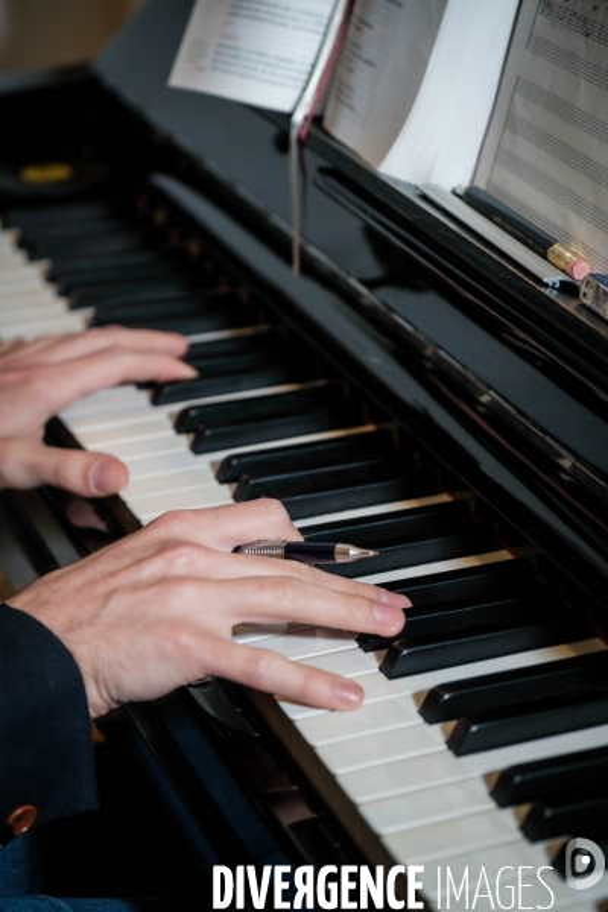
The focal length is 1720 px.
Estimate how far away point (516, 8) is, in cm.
78.3
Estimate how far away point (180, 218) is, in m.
1.10
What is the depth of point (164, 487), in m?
0.83
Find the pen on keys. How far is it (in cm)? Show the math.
Position in the image: (304, 551)
Edges: (233, 549), (376, 554)
Size in the image = √((376 - 233)² + (554 - 549)²) = 143 px
Actual size ≈ 6.2 cm
Distance from the camera = focal length · actual size / size in the image = 1720 · 6.2 / 143 = 74.6 cm
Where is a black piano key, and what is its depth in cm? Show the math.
Position in the image: (479, 645)
Edges: (382, 663), (587, 625)
Size in the image = √((587 - 382)² + (663 - 625)²) = 208 px
Actual size ≈ 8.6 cm
Distance from the camera = focal length · actual size / size in the image = 1720 · 8.6 / 208 = 71.1 cm
